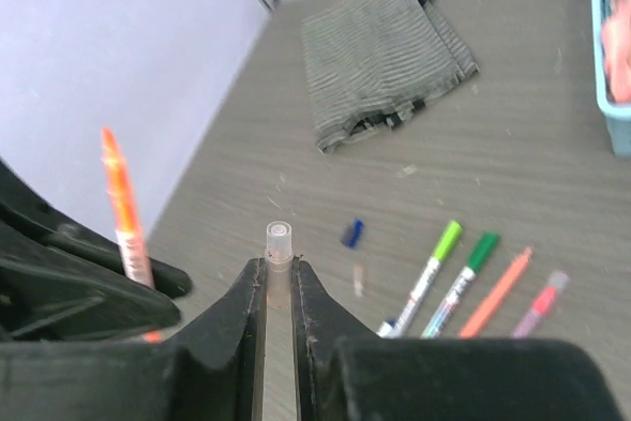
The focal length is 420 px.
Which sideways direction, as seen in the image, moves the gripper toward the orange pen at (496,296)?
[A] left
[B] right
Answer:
B
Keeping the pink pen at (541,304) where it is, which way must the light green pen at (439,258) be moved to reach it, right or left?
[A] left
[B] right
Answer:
B
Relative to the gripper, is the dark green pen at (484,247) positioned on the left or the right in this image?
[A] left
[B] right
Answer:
B
